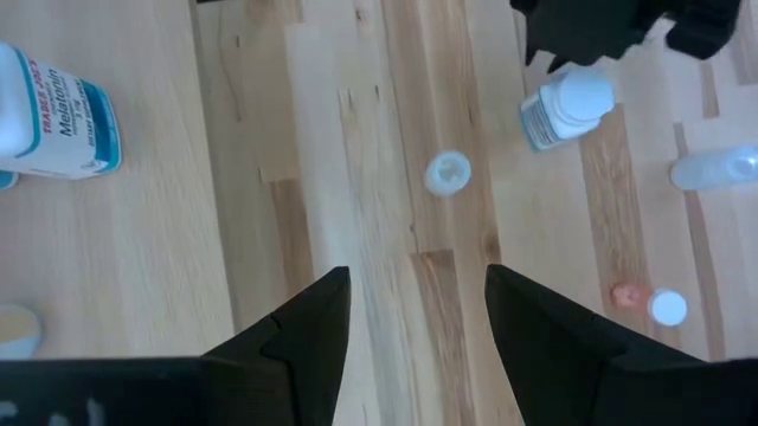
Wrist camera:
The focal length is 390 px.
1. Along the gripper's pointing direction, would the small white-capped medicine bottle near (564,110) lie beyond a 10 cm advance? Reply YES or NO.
YES
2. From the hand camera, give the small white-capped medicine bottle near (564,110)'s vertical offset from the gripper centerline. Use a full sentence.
Viewed through the wrist-mounted camera, the small white-capped medicine bottle near (564,110) is displaced vertically from the gripper's boresight by 3.3 cm up.
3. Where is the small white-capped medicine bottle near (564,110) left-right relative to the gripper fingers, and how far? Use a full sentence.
The off-center distance of the small white-capped medicine bottle near (564,110) from the gripper centerline is 12.3 cm to the right.
